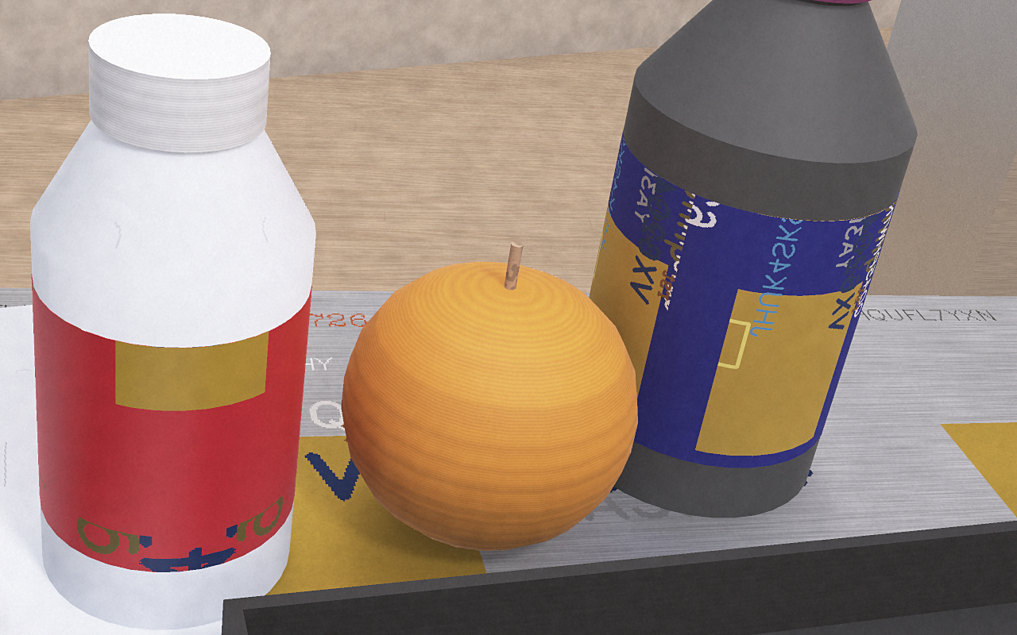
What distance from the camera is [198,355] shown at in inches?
9.33

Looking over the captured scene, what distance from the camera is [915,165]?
5.467 feet

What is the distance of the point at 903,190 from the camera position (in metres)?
1.692

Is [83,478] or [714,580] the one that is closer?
[83,478]

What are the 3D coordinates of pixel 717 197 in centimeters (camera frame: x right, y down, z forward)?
(4.3, -2.5, 28.5)

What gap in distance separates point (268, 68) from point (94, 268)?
45 mm

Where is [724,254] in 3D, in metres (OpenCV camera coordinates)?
(0.046, -0.013, 0.290)

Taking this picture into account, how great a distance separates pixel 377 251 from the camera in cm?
234.3

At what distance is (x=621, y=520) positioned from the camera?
31.9cm

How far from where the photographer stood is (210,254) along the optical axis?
23.1 cm

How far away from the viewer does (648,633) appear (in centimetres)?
27.7

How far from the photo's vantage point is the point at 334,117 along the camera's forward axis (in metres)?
2.801

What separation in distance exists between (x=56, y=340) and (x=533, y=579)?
9.7 cm

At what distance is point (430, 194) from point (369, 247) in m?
0.252

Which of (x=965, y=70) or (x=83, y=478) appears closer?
(x=83, y=478)

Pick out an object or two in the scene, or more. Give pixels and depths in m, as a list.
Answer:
- bottle (170,330): 0.233 m

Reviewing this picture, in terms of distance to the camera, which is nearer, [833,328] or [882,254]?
[833,328]

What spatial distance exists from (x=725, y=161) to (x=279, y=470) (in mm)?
109
